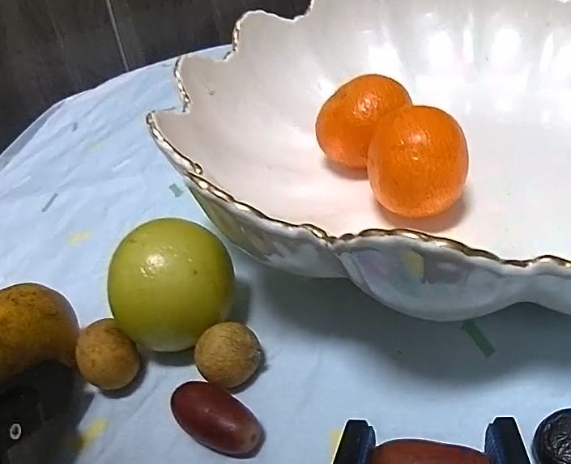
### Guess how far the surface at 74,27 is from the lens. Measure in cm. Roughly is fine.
It's about 48 cm away.

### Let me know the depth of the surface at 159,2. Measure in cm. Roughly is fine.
50 cm or so.

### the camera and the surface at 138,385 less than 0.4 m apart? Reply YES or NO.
YES

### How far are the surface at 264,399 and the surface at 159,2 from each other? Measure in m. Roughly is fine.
Best guess: 0.48 m.

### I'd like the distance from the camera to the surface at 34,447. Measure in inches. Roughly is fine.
Its depth is about 7 in.

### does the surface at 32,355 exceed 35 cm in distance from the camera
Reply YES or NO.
NO

